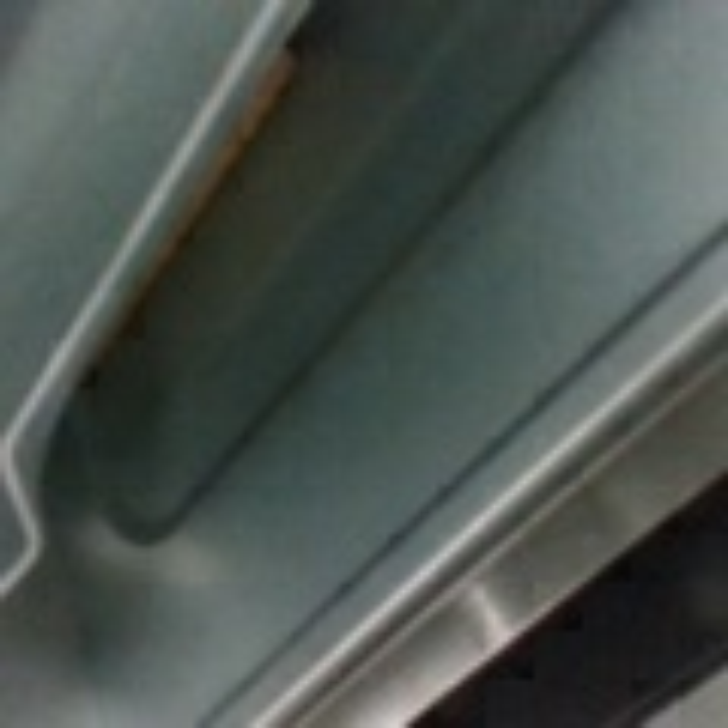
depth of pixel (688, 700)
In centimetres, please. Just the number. 10.7
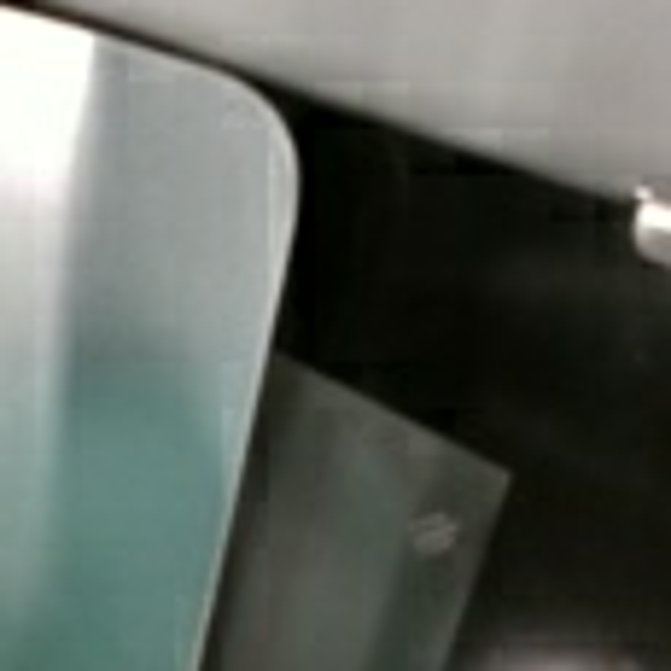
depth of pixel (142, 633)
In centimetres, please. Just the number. 9.2
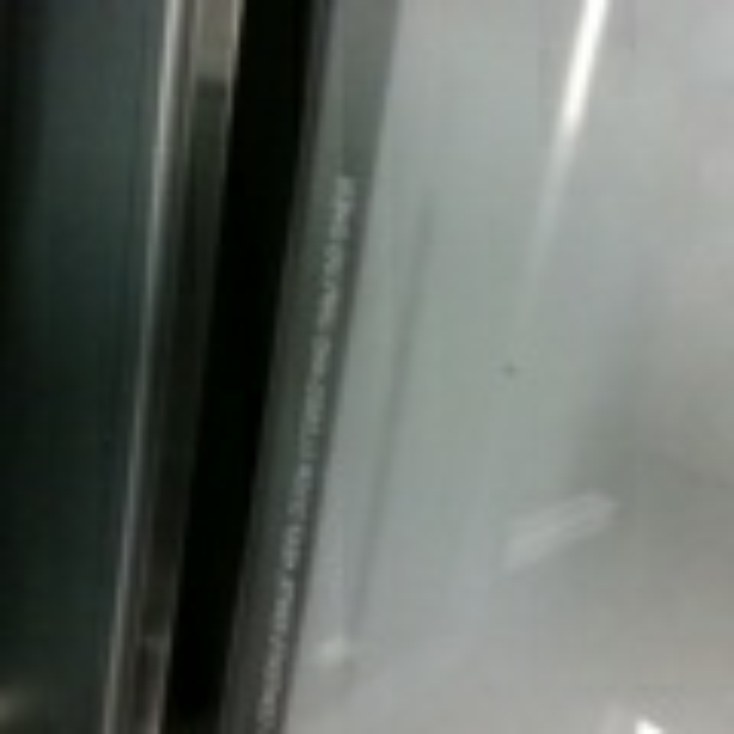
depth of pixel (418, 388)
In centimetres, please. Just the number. 20.9
